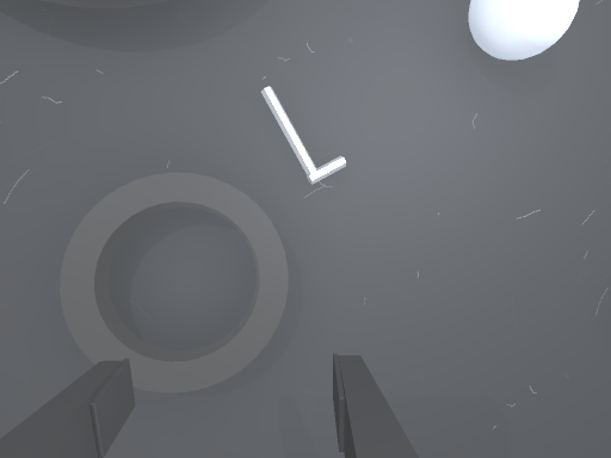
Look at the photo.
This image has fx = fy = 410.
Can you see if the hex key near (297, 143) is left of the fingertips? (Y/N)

N.

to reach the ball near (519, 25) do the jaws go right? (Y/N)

Y.

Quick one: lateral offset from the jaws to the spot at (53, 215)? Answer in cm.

Around 11.0 centimetres to the left.

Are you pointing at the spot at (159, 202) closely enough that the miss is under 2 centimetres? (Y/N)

N.

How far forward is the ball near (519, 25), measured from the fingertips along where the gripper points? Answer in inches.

Looks like 5.8 inches.

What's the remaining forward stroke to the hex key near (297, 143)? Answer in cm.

Approx. 14.4 centimetres.

